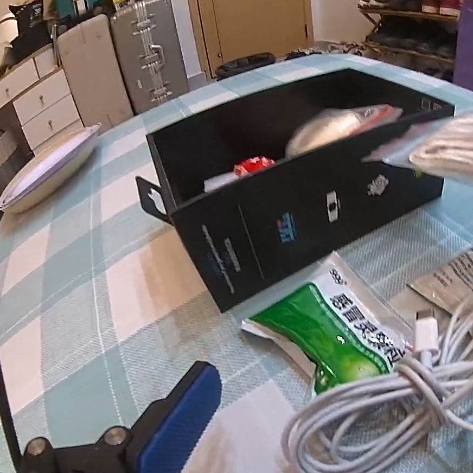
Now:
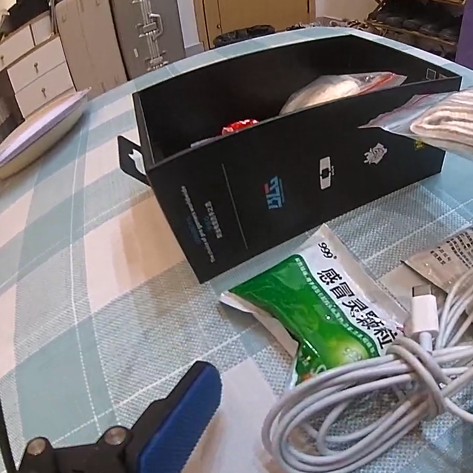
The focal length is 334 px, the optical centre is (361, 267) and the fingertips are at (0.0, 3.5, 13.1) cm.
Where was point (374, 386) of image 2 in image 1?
[382, 399]
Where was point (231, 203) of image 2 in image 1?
[247, 239]
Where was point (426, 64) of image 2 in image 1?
[421, 94]
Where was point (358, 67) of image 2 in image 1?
[358, 100]
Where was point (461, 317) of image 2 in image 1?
[465, 337]
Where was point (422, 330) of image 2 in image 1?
[423, 349]
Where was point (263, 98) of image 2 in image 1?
[270, 133]
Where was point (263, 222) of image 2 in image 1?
[278, 254]
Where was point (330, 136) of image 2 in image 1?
[335, 172]
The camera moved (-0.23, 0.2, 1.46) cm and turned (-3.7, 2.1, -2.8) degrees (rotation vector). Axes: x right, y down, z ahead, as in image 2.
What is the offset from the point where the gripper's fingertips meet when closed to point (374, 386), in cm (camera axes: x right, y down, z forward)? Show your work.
Match in image 1: (382, 399)
Lens distortion: too large to triangulate
Depth by eye ≈ 10.7 cm
Right of the camera ≈ 0.4 cm
Down from the camera ≈ 4.0 cm
From the fingertips = (right, down, depth) - fingertips = (0.4, 4.0, 10.7) - (0.0, 3.5, 13.1) = (0.4, 0.5, -2.4) cm
Between the fingers? yes
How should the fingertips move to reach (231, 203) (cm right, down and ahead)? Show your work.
Match in image 1: (247, 239)
Lens distortion: too large to triangulate
Depth by eye ≈ 14.0 cm
Right of the camera ≈ -5.8 cm
Down from the camera ≈ -2.9 cm
From the fingertips = (right, down, depth) - fingertips = (-5.8, -2.9, 14.0) - (0.0, 3.5, 13.1) = (-5.8, -6.4, 0.9) cm
Between the fingers? no
